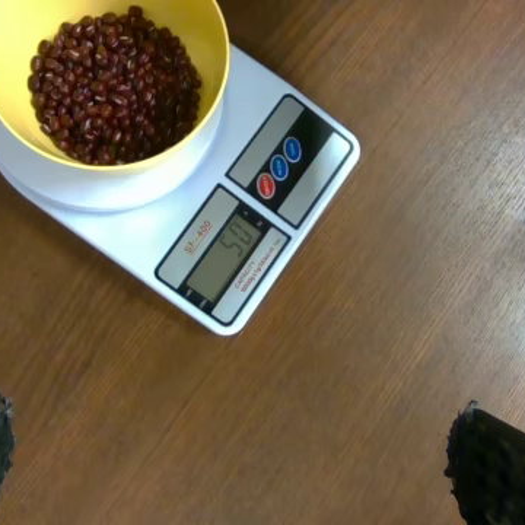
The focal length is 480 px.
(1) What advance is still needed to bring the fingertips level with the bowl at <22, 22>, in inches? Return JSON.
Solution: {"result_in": 7.9}
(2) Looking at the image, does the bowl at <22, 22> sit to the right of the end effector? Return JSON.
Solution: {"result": false}
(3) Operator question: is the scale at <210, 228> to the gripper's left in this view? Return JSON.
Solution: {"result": true}
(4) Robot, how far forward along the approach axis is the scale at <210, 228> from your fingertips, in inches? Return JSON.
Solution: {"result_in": 7.6}
